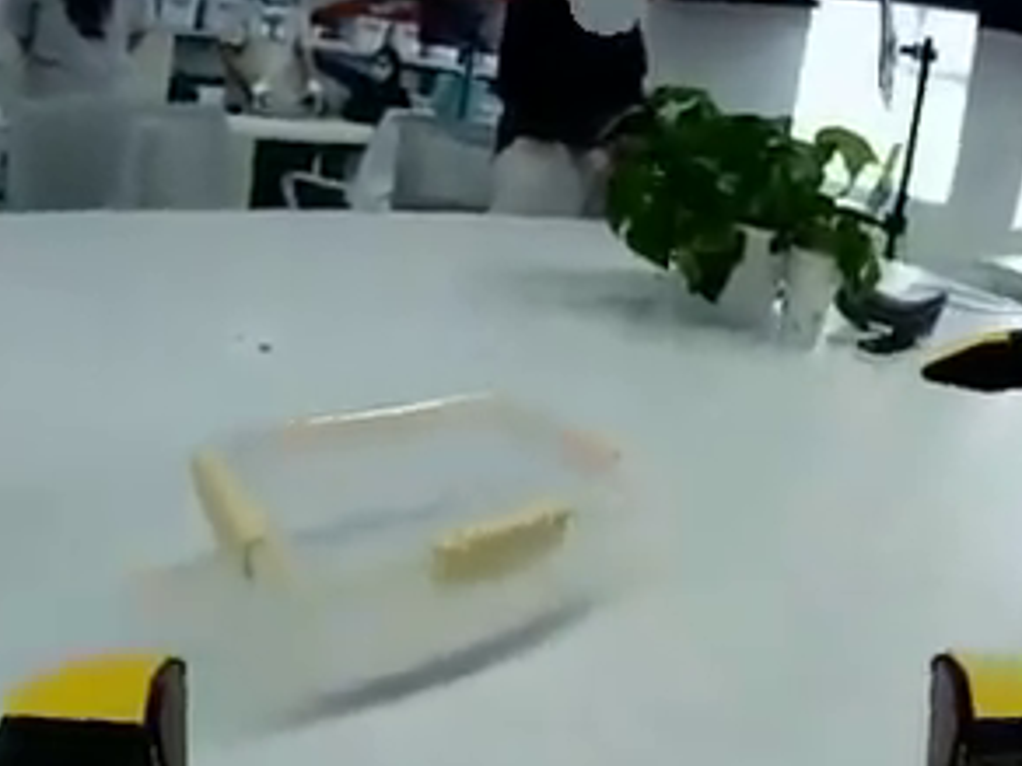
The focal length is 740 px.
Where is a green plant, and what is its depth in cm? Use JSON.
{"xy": [701, 173], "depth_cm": 86.8}
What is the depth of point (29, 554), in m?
0.261
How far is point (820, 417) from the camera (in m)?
0.656
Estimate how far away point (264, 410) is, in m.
0.463
